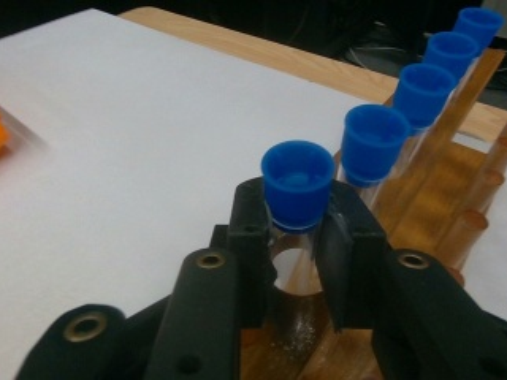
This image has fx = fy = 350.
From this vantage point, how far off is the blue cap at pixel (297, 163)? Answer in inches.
3.2 inches.
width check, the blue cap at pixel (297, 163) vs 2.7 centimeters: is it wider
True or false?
False.
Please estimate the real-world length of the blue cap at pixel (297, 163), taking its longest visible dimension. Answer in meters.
0.022 meters.
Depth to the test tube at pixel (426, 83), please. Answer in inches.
4.3 inches.
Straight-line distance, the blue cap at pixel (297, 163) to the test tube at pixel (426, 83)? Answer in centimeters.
5.8 centimeters.
